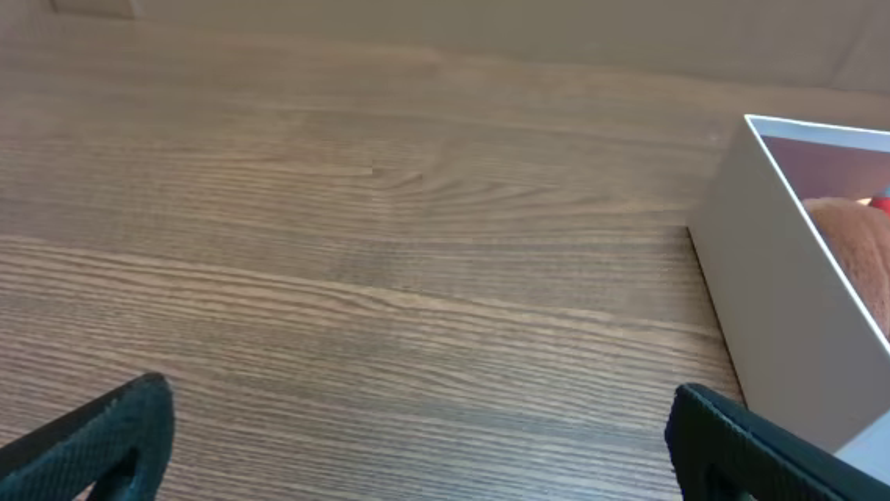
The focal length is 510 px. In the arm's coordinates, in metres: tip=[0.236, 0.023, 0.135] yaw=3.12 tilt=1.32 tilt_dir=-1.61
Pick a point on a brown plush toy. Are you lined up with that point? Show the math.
Brown plush toy: pixel (876, 249)
Spot straight below the gripper: below the image
Offset right in the image ≈ 0.211 m
Offset up in the image ≈ 0.117 m
Image right, in the arm's axes = (cos(yaw), sin(yaw)) = (cos(3.12), sin(3.12)) = (-1.000, 0.022)
Image up, in the arm's axes = (-sin(yaw), cos(yaw)) = (-0.022, -1.000)
Move = offset right · image right + offset up · image up = 0.211 · (-1.000, 0.022) + 0.117 · (-0.022, -1.000) = (-0.214, -0.112) m
New position = tip + move = (0.236, 0.023) + (-0.214, -0.112) = (0.022, -0.089) m
Length of the move = √((-0.214)² + (-0.112)²) = 0.242 m
Lined up (within 0.02 m)? 0.242 ≥ 0.02, so no
